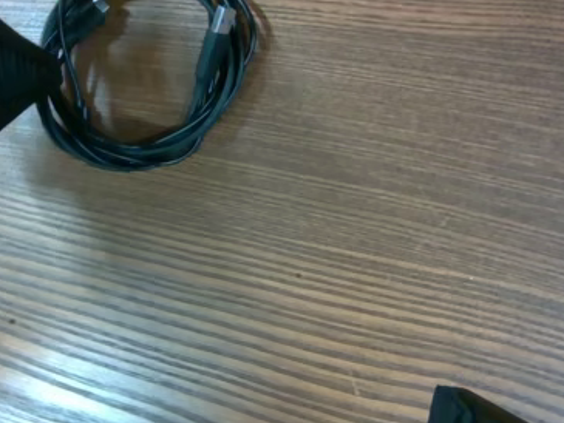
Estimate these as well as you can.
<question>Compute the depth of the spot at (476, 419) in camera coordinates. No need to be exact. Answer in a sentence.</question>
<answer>The spot at (476, 419) lies at roughly 88 mm from the camera.</answer>
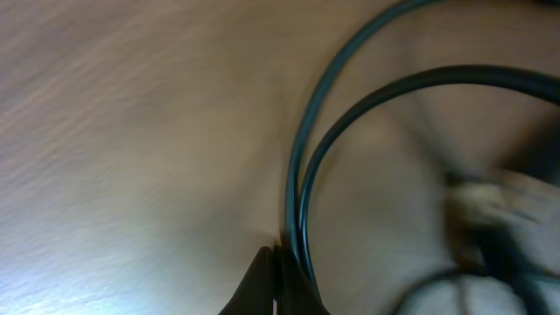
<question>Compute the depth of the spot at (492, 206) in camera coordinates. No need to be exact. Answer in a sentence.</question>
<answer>The spot at (492, 206) lies at roughly 106 mm from the camera.</answer>
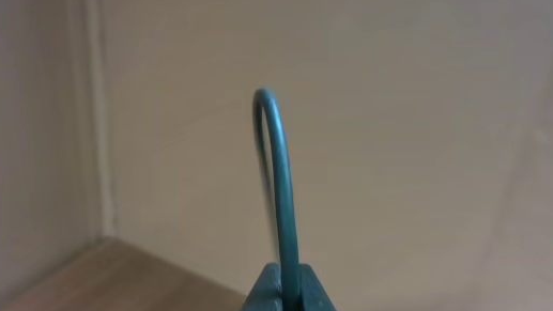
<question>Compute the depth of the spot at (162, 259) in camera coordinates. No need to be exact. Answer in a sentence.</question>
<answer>The spot at (162, 259) lies at roughly 696 mm from the camera.</answer>
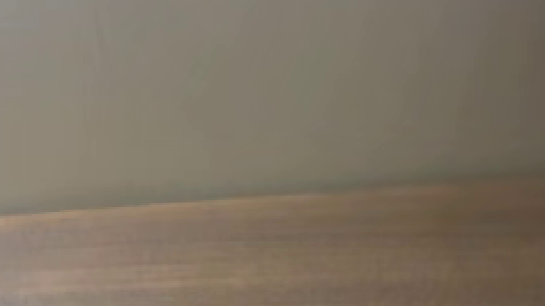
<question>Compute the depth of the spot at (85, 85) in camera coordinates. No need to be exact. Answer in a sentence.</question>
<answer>The spot at (85, 85) lies at roughly 616 mm from the camera.</answer>
